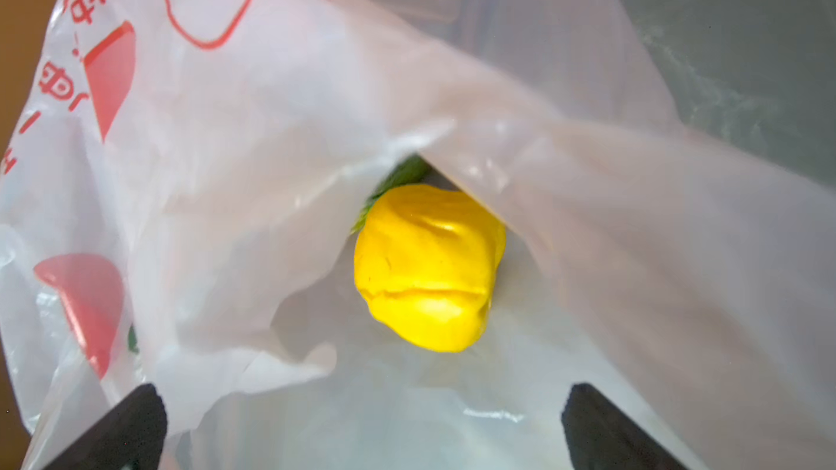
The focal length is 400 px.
The Euclidean distance from the gripper fingertips to the yellow fruit is 8.4 cm.
Moving straight along its axis, the tool tip reaches the level of the translucent pink crinkly plastic bag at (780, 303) after 5.6 cm.
The TCP must translate sideways to align with the translucent pink crinkly plastic bag, by 15.8 cm to the right.
